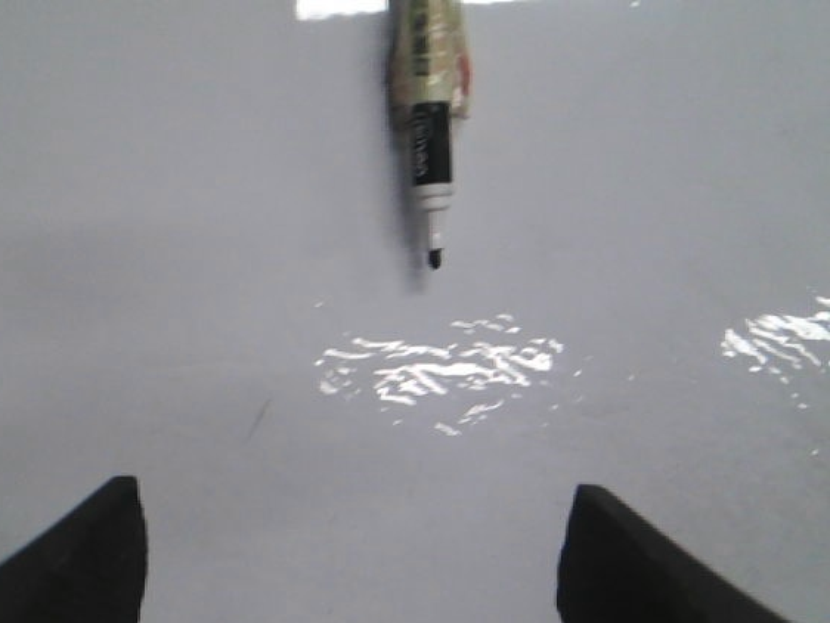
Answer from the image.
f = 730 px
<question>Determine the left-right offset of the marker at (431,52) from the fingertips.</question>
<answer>2.7 cm to the right</answer>
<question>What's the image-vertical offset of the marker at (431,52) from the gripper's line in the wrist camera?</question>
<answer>7.1 cm up</answer>
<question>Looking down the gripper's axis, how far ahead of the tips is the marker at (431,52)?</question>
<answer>16.4 cm</answer>
